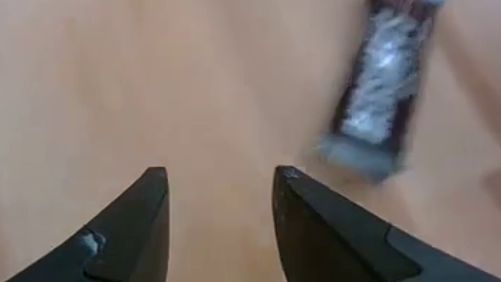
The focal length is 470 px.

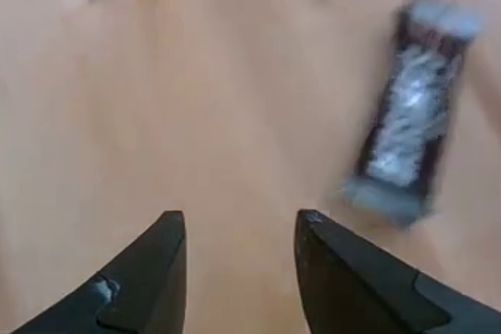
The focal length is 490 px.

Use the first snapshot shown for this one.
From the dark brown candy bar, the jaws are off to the left as seen in the photo.
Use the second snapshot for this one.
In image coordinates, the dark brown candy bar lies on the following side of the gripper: right.
